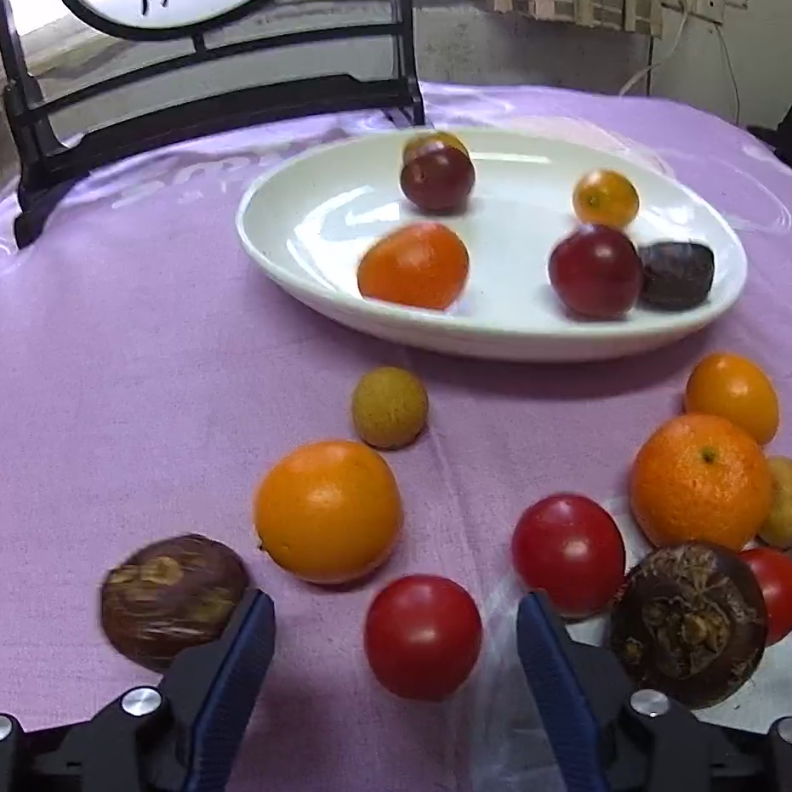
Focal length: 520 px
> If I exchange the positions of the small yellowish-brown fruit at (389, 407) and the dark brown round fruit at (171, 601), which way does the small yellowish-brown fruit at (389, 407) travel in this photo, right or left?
Left
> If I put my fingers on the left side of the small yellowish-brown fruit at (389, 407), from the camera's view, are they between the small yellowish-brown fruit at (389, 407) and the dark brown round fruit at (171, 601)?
Yes
